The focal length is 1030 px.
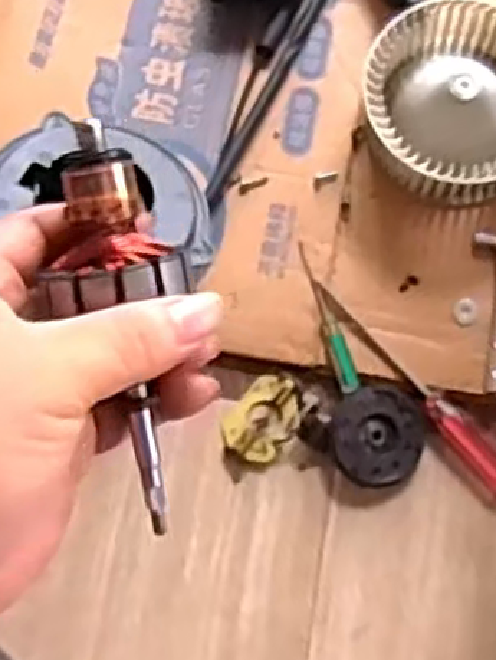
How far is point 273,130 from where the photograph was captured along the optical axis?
2.602 ft

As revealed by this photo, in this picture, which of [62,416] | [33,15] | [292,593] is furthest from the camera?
[33,15]

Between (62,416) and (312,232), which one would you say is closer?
(62,416)

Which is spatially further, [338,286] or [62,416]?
[338,286]

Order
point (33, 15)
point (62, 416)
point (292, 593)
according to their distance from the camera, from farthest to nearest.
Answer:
point (33, 15) > point (292, 593) > point (62, 416)

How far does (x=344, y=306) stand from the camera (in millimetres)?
765

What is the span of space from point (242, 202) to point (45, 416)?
1.683 feet

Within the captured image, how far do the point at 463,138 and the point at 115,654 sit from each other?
1.410 ft

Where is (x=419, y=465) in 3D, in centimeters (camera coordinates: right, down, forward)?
(12.5, 9.7, 75.7)

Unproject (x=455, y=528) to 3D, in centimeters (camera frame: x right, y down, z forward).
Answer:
(15.0, 14.2, 75.4)

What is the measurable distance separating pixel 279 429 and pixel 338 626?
14.0 cm

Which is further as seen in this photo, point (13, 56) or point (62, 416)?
point (13, 56)

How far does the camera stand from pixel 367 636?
745 millimetres

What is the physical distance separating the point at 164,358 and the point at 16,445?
50mm

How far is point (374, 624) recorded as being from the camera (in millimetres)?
745

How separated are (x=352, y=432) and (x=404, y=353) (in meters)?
0.07

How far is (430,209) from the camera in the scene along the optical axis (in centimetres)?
78.2

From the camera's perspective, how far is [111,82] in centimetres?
80.6

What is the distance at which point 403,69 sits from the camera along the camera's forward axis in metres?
0.78

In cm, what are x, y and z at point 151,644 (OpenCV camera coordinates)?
(-6.3, 21.1, 74.1)

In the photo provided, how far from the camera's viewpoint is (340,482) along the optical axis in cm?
75.8

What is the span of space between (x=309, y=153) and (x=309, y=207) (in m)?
0.04

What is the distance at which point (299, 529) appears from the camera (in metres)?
0.75
